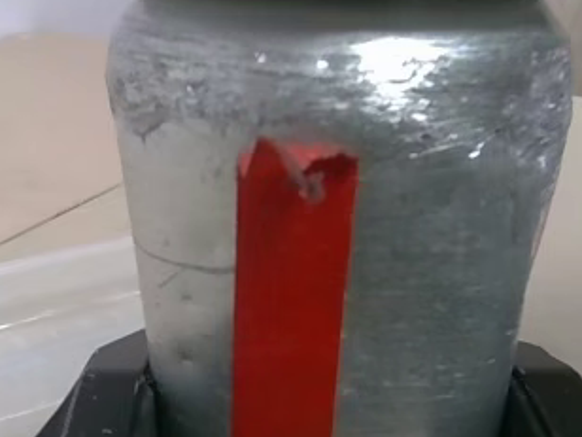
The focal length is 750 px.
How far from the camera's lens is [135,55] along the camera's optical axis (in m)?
0.07

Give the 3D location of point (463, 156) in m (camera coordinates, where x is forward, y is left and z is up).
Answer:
(0.062, -0.014, 0.005)

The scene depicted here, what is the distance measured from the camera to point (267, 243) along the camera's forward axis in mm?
61

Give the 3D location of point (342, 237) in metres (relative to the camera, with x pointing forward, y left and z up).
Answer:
(0.061, -0.004, -0.002)

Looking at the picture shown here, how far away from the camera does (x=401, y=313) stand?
0.07m

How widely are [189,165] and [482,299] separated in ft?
0.09

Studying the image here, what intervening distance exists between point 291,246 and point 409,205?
10 mm

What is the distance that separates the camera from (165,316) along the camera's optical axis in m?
0.07

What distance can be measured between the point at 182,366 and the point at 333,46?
0.03 m

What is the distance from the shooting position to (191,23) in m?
0.06

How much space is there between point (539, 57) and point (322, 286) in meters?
0.03

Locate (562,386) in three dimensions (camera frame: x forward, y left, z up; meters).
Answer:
(0.077, -0.028, -0.017)

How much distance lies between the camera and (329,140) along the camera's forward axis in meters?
0.06

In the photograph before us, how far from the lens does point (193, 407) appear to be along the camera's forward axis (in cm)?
7.3

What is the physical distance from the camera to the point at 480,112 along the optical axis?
2.47 inches

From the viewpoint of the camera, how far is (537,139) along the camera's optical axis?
0.07 m
